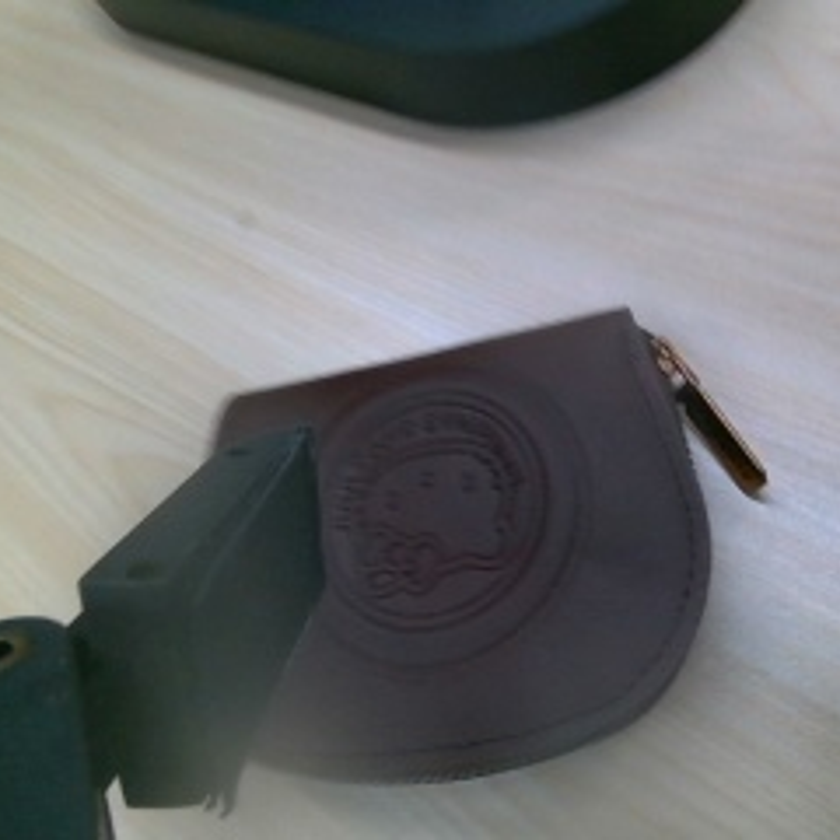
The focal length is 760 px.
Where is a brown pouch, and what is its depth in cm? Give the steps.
Location: (502, 628)
Endpoints: (419, 359), (510, 765)
Span in pixels = √((510 - 419)² + (765 - 359)²) = 416 px
Actual span ≈ 8.3 cm
Distance = focal length × actual span / span in pixels = 760 × 8.3 / 416 = 15.2 cm
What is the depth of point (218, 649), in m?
0.069
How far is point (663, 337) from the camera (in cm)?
18.0
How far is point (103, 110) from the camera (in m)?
0.280
